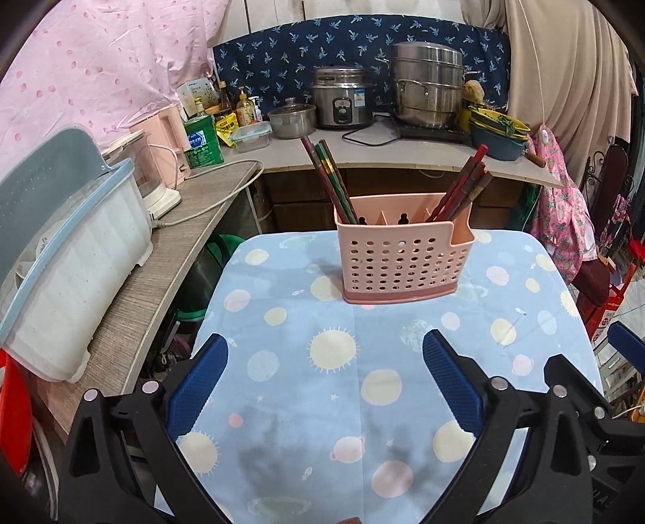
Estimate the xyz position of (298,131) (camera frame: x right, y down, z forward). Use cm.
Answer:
(-9.2, -49.0, 84.1)

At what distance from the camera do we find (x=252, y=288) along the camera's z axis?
40.7 cm

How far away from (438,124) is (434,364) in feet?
2.937

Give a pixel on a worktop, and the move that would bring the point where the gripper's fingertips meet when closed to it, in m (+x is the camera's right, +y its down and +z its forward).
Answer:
[407, 151], offset (0.261, -0.373, 0.551)

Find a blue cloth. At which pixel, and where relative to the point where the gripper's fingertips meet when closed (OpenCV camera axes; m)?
(355, 387), offset (0.040, 0.120, 0.144)

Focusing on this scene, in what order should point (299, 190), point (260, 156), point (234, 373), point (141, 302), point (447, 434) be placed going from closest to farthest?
point (447, 434), point (234, 373), point (141, 302), point (260, 156), point (299, 190)

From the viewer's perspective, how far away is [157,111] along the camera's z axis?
18.77 inches

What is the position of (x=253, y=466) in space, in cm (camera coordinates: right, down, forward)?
(-8.3, 24.2, 21.0)

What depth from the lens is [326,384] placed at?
282mm

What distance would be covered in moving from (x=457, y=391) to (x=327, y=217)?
880 millimetres

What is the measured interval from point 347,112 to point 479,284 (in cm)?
75.7

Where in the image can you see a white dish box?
[77,262]

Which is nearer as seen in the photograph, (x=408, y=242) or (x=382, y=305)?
(x=408, y=242)

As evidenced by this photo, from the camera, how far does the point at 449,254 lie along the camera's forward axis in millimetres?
293

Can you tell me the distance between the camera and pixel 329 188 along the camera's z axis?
28.1cm

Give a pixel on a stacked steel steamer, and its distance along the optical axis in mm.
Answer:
(427, 91), 623 mm

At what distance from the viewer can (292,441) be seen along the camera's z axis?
9.15 inches

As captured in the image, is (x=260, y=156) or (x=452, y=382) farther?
(x=260, y=156)

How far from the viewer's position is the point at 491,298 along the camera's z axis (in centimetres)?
33.1

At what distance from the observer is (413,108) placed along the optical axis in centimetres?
70.2

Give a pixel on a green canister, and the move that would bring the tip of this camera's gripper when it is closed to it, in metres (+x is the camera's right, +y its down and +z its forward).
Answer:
(204, 141), offset (-0.378, -0.415, 0.527)

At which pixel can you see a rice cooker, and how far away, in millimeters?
[343,103], 774 millimeters

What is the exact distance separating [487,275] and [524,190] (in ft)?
2.303
